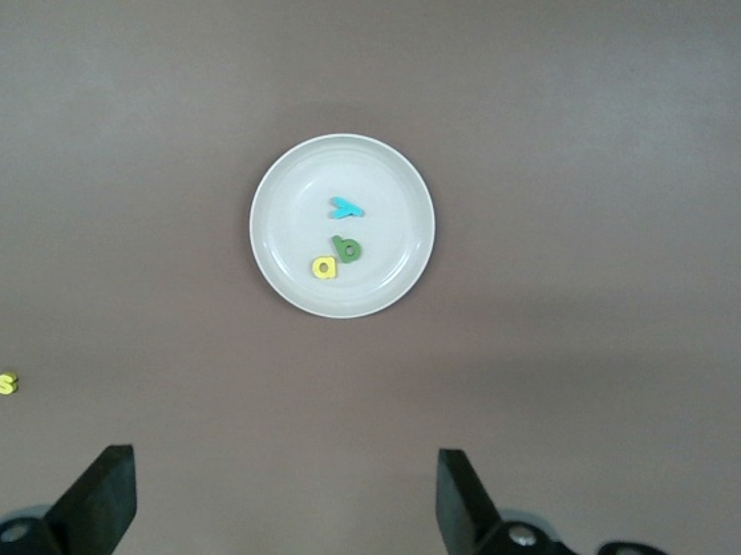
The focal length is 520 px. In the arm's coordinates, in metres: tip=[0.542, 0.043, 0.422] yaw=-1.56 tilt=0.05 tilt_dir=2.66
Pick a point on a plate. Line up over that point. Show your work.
Plate: at (343, 230)
Where the gripper would land: (320, 267)
Error right in the picture ≈ 0.026 m
Error up in the picture ≈ 0.041 m
Picture right, in the arm's axes = (cos(yaw), sin(yaw)) = (cos(-1.56), sin(-1.56)) = (0.011, -1.000)
Picture up, in the arm's axes = (-sin(yaw), cos(yaw)) = (1.000, 0.011)
Move = error right × picture right + error up × picture up = 0.026 × (0.011, -1.000) + 0.041 × (1.000, 0.011) = (0.041, -0.026) m
Goal = tip + move = (0.542, 0.043) + (0.041, -0.026) = (0.583, 0.017) m
Length of the move = √(0.041² + (-0.026)²) = 0.049 m
Already lined up (within 0.02 m)? 0.049 ≥ 0.02, so no
